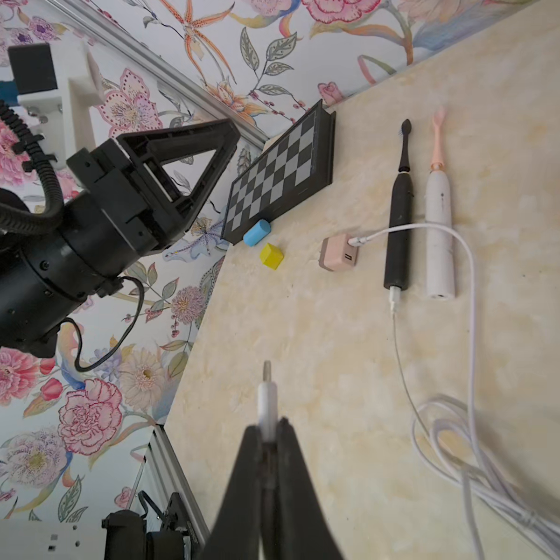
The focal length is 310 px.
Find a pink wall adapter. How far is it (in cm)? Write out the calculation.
Pixel: (339, 255)
Edges: (320, 252), (357, 252)
Apparent size = 357 - 320 = 37 px
Physical size ≈ 4.9 cm
Depth = focal length * physical size / apparent size = 310 * 4.9 / 37 = 41.1 cm
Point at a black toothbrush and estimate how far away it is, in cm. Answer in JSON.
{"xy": [404, 191], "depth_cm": 36.3}
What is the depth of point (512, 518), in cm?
21.7
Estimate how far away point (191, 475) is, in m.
0.571
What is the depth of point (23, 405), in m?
0.643
